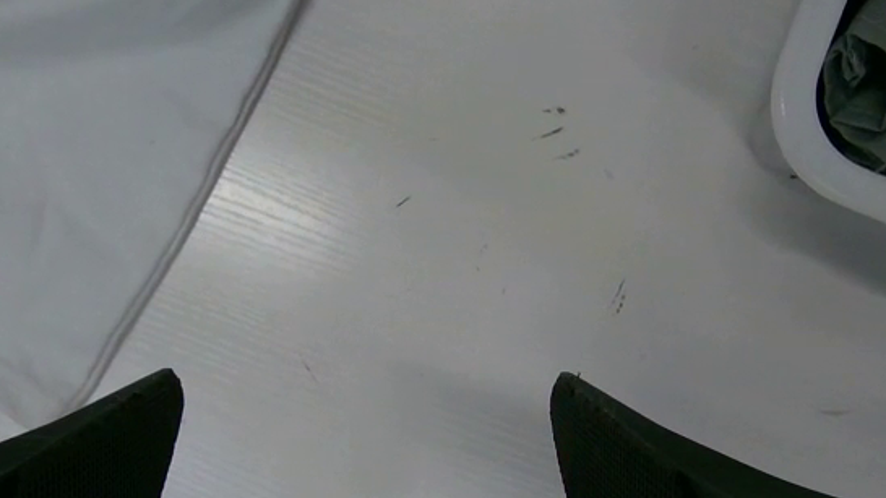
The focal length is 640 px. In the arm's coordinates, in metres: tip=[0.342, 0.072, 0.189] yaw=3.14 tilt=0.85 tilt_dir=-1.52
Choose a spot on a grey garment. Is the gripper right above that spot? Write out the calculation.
Grey garment: pixel (859, 64)
Spot straight below the gripper: (402, 334)
Offset right in the image ≈ 0.166 m
Offset up in the image ≈ 0.101 m
Image right, in the arm's axes = (cos(yaw), sin(yaw)) = (cos(3.14), sin(3.14)) = (-1.000, 0.002)
Image up, in the arm's axes = (-sin(yaw), cos(yaw)) = (-0.002, -1.000)
Move = offset right · image right + offset up · image up = 0.166 · (-1.000, 0.002) + 0.101 · (-0.002, -1.000) = (-0.166, -0.101) m
Target = tip + move = (0.342, 0.072) + (-0.166, -0.101) = (0.176, -0.029) m
Distance to move = √((-0.166)² + (-0.101)²) = 0.194 m
Lined up (within 0.02 m)? 0.194 ≥ 0.02, so no
